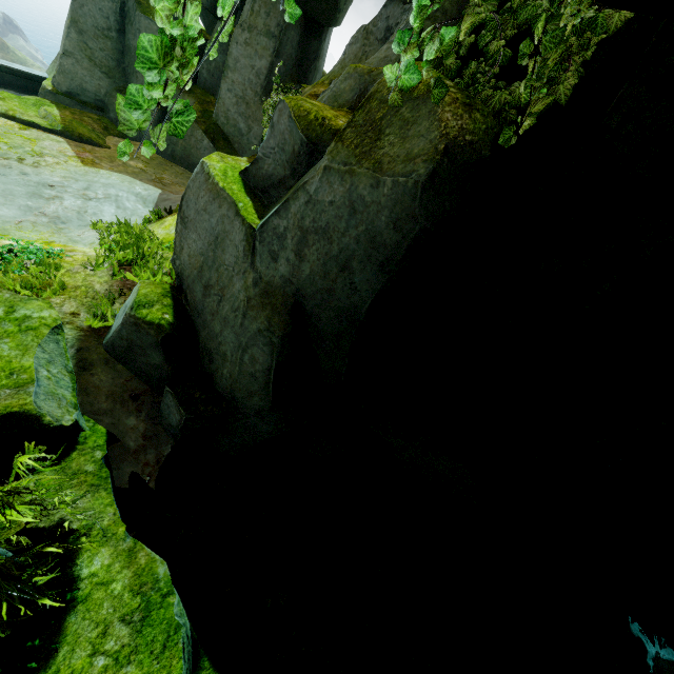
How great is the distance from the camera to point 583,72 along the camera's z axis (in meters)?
3.26

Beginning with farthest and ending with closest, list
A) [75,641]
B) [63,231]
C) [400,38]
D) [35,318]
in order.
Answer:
[63,231] → [35,318] → [75,641] → [400,38]

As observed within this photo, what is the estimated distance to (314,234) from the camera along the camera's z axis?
3.46 m

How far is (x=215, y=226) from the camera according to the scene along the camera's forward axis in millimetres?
4227

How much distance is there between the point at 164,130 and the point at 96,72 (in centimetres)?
1612

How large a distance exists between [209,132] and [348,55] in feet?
22.4

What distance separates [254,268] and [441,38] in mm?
2670

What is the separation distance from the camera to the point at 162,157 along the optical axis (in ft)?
43.0

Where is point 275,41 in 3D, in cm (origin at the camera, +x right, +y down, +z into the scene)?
(-215, -1031, 1177)

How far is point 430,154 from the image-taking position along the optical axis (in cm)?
281

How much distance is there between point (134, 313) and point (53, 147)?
10.1 meters

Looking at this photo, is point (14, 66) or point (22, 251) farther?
point (14, 66)

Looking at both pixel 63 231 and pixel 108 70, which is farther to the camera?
pixel 108 70

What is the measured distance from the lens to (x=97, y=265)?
5.36m

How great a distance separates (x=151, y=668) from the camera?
2861 millimetres

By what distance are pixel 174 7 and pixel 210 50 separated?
25 cm

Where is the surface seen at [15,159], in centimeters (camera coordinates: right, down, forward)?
(-850, -469, 891)

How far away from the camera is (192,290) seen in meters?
4.60

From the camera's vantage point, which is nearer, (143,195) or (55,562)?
(55,562)

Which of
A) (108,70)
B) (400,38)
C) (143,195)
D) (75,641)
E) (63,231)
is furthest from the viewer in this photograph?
(108,70)

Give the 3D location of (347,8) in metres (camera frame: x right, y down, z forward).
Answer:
(0.37, -12.18, 12.51)

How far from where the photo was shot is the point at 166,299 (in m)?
4.43

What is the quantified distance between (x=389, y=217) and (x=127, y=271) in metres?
4.86
